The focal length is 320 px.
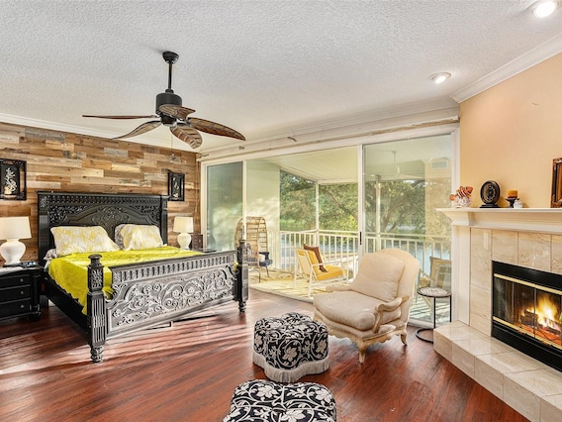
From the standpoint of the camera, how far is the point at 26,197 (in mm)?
4535

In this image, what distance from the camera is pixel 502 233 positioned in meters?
2.85

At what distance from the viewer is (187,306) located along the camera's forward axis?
3751 millimetres

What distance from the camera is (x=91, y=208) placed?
16.6 feet

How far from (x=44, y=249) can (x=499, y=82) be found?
227 inches

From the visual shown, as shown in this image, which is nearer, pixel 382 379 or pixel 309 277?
pixel 382 379

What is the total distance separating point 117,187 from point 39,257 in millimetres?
1479

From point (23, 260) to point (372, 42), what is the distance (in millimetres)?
5092

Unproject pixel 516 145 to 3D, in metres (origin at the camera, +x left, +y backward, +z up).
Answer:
(-2.00, -2.67, 0.56)

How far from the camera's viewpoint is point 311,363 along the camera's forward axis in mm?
2681

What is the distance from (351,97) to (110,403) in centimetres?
349

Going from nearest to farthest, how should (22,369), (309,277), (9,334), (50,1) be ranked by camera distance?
1. (50,1)
2. (22,369)
3. (9,334)
4. (309,277)

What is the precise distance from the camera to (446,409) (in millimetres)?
2194

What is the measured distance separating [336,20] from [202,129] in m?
1.42

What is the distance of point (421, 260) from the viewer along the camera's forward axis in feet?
12.4

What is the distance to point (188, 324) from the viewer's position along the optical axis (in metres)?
3.89

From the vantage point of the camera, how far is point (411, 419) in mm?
2105

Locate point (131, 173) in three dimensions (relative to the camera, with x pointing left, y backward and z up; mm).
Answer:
(2547, -5595, 634)

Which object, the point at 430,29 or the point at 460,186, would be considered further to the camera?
the point at 460,186

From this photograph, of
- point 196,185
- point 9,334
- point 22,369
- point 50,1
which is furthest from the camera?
point 196,185

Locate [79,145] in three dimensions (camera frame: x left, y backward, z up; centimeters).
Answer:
(306, -503, 100)

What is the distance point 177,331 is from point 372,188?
2.91 meters

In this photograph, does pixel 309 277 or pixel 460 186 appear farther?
pixel 309 277
